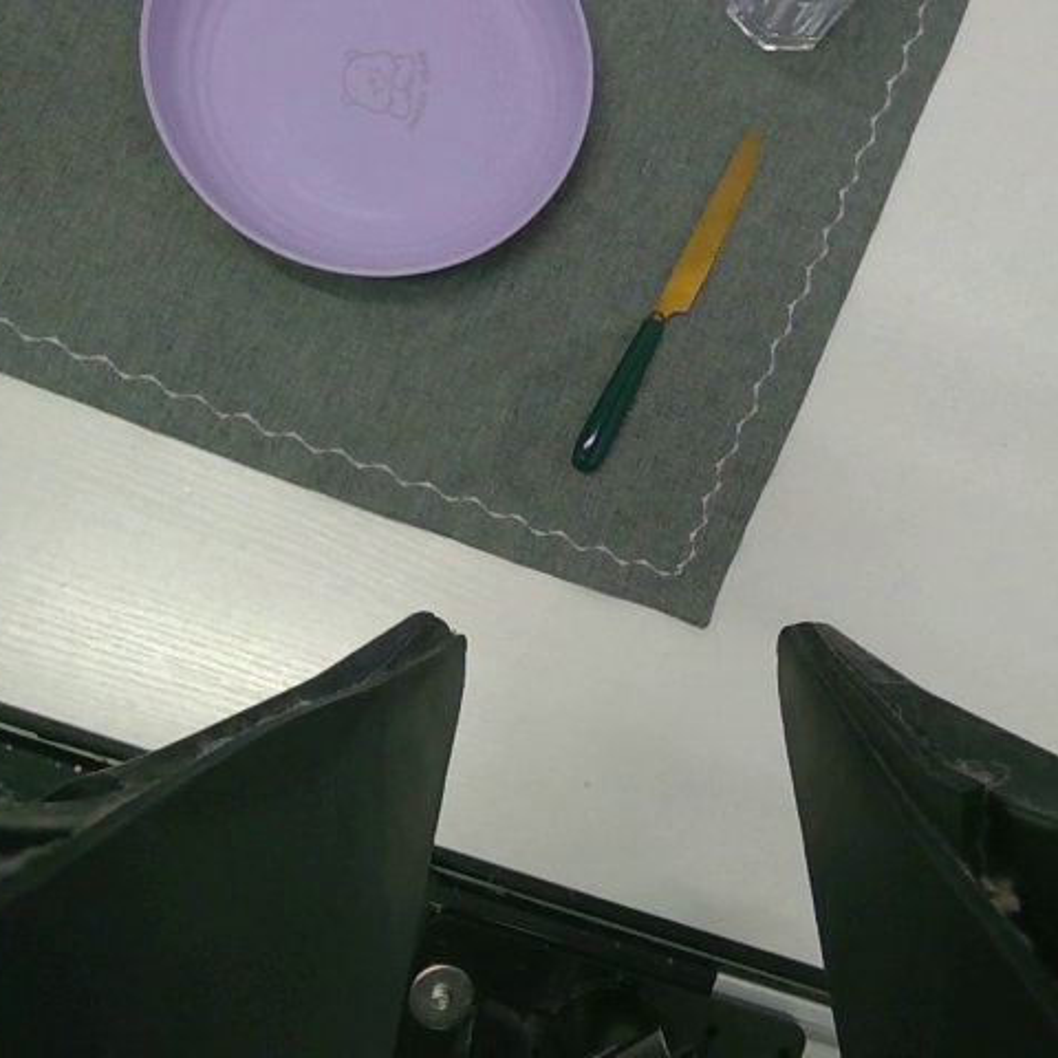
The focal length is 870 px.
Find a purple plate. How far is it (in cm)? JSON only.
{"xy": [369, 137], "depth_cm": 40.8}
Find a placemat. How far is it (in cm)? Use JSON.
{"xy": [428, 397], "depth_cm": 41.4}
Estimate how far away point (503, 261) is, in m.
0.421
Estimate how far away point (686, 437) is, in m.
0.432
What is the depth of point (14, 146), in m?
0.388
